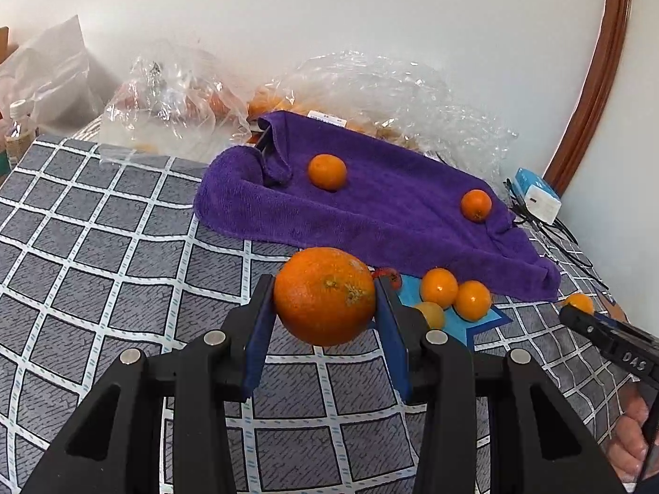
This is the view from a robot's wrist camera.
[request] Grasp planning: width of the large round orange @ (325, 295) in cm? Number only.
[reply] 3.8
[request] Guess how far the checked grey cloth @ (94, 240) is from the lens. I need it in cm. Number only.
[reply] 15.4
[request] Give me the range from the camera to the fuzzy purple towel @ (391, 207). I need it in cm. Number only.
[reply] 30.6
